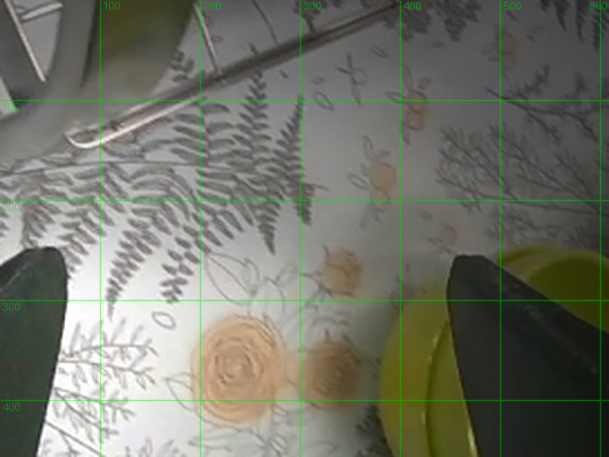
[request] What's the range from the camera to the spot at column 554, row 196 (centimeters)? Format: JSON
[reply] {"answer_cm": 41.7}
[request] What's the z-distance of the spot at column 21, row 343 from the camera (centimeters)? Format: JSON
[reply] {"answer_cm": 12.7}
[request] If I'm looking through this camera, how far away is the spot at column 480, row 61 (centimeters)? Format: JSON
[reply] {"answer_cm": 39.1}
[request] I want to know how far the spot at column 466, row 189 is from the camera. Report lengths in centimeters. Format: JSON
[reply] {"answer_cm": 38.7}
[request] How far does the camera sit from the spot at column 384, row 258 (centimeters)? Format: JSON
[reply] {"answer_cm": 36.2}
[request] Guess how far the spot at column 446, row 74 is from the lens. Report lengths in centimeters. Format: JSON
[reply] {"answer_cm": 38.0}
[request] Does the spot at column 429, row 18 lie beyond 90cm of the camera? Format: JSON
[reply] {"answer": false}
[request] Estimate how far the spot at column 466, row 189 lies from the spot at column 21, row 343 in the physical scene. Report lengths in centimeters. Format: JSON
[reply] {"answer_cm": 28.5}
